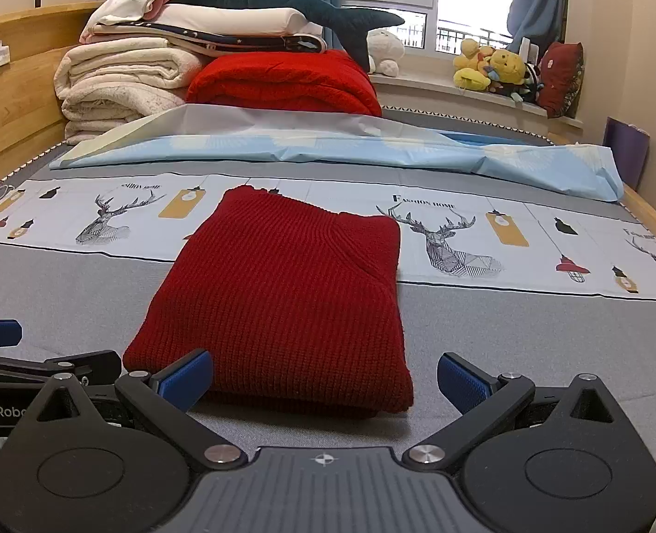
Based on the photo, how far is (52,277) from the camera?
43.2 centimetres

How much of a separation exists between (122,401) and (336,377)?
18.8 cm

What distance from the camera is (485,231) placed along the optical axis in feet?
1.912

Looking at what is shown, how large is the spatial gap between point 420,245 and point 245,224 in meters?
0.285

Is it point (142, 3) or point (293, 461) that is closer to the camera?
point (293, 461)

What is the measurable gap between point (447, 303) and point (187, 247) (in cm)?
32.0

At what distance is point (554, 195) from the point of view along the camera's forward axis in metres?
0.756

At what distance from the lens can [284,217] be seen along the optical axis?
404 mm

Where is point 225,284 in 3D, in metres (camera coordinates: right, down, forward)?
(-0.089, 0.016, 0.292)

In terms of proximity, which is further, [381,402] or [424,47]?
[424,47]

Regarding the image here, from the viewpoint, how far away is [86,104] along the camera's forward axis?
2.992 ft

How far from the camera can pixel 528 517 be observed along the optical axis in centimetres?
3.6

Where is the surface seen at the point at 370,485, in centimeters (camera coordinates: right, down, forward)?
(0.7, 3.6, 4.9)

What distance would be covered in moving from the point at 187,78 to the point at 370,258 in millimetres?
956

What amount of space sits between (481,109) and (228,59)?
41.26 inches

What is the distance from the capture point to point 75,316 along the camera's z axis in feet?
1.224

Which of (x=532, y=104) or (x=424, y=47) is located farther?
(x=424, y=47)

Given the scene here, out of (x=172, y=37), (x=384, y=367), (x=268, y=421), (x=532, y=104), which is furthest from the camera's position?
(x=532, y=104)

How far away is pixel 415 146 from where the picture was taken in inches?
34.77

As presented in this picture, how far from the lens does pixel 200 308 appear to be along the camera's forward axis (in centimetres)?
27.7

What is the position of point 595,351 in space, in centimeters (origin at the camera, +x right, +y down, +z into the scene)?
(35.4, 11.0, 34.8)

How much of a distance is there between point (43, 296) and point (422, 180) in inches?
30.44

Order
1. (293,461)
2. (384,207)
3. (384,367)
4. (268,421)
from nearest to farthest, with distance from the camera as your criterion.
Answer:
(293,461) → (384,367) → (268,421) → (384,207)
